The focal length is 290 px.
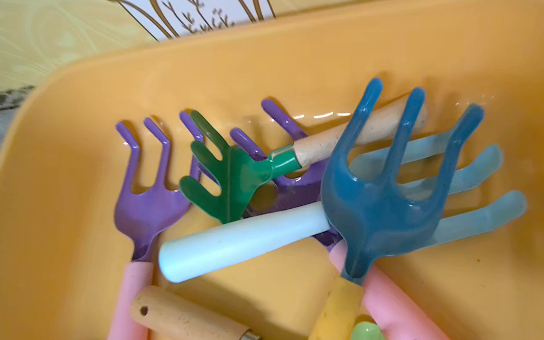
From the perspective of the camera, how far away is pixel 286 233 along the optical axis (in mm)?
171

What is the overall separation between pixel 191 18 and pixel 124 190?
0.15 metres

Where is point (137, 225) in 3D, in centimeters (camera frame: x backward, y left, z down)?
(-25.0, 10.0, 4.2)

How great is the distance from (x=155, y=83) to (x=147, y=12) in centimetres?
9.2

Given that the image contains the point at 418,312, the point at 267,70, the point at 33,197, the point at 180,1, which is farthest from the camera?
the point at 180,1

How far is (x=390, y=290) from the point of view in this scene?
145mm

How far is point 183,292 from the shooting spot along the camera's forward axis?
8.84 inches

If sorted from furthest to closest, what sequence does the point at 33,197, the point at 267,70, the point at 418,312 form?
the point at 33,197 > the point at 267,70 > the point at 418,312

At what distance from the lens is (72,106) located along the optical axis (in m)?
0.25

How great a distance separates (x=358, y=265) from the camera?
0.15 metres

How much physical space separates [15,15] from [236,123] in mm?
224

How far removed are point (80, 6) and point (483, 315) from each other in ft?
1.23

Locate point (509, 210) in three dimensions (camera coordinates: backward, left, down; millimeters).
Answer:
(-139, -132, 20)

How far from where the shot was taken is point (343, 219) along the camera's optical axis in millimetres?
152

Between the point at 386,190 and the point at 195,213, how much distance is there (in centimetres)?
15.4

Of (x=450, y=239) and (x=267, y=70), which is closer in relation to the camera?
(x=450, y=239)

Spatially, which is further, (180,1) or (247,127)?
(180,1)

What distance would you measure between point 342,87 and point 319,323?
0.14m

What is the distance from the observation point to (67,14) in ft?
1.00

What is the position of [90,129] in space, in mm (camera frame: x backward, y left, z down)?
(-261, 135, -27)

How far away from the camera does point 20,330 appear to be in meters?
0.22

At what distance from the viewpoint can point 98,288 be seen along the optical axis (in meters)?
0.25

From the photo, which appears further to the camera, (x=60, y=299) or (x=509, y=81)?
(x=60, y=299)
